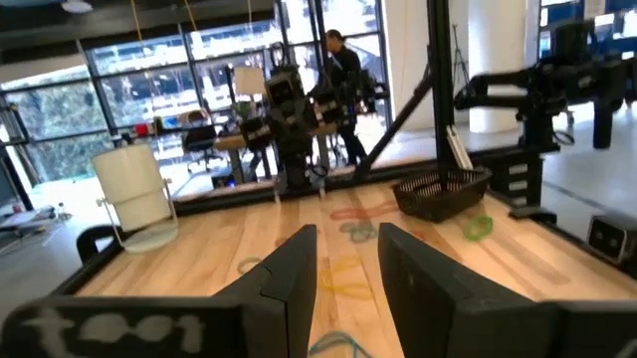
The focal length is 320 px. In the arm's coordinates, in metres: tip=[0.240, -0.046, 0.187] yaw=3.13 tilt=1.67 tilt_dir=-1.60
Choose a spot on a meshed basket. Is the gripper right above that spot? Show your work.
Meshed basket: pixel (430, 200)
Spot straight below the gripper: below the picture
Gap right in the picture ≈ 0.150 m
Gap up in the picture ≈ 0.397 m
Picture right, in the arm's axes = (cos(yaw), sin(yaw)) = (cos(3.13), sin(3.13)) = (-1.000, 0.012)
Picture up, in the arm's axes = (-sin(yaw), cos(yaw)) = (-0.012, -1.000)
Move = gap right × picture right + gap up × picture up = 0.150 × (-1.000, 0.012) + 0.397 × (-0.012, -1.000) = (-0.155, -0.395) m
Goal = tip + move = (0.240, -0.046) + (-0.155, -0.395) = (0.085, -0.441) m
Length of the move = √((-0.155)² + (-0.395)²) = 0.424 m
Lined up (within 0.02 m)? 0.424 ≥ 0.02, so no
